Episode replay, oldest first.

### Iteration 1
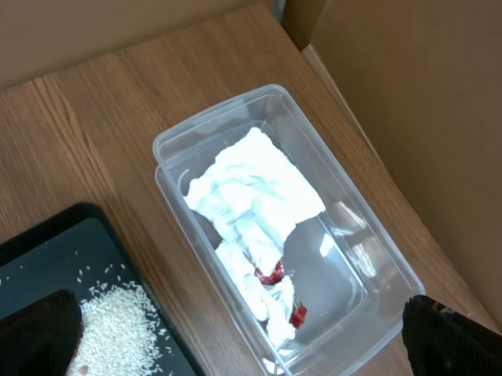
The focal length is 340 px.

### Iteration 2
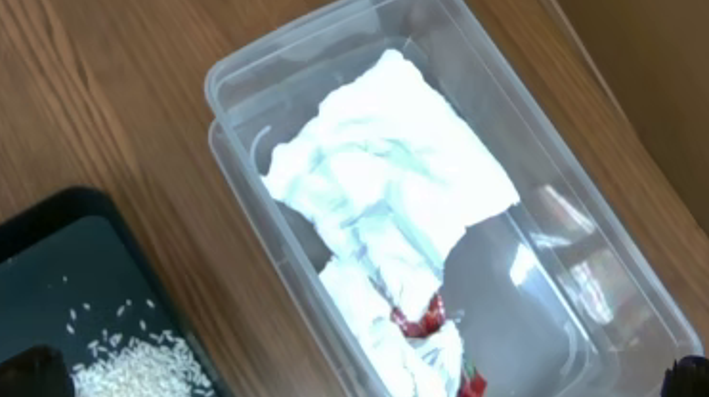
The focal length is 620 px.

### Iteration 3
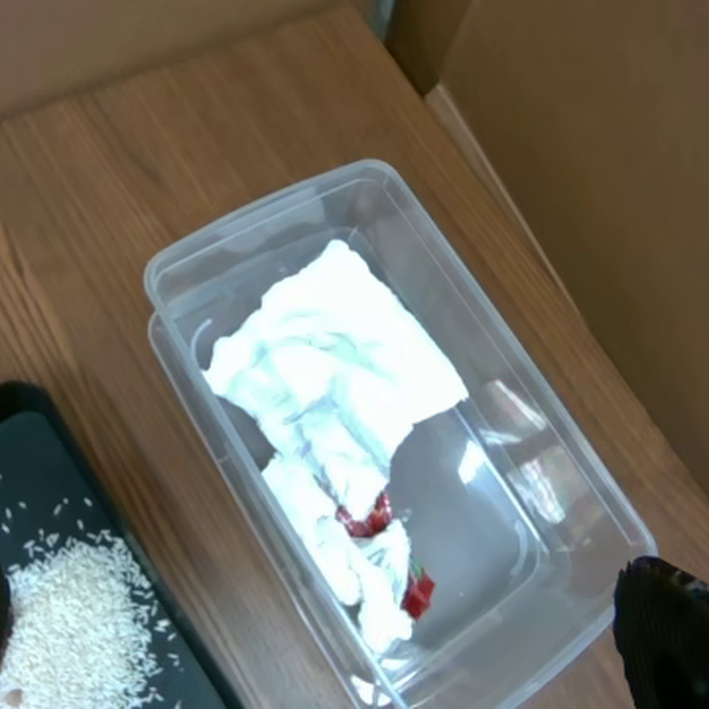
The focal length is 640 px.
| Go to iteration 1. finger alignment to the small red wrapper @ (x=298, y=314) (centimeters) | right: 6.6, then down: 24.7 |
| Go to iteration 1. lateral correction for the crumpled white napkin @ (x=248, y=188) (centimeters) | right: 0.5 |
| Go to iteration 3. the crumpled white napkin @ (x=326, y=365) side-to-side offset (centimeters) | right: 0.6 |
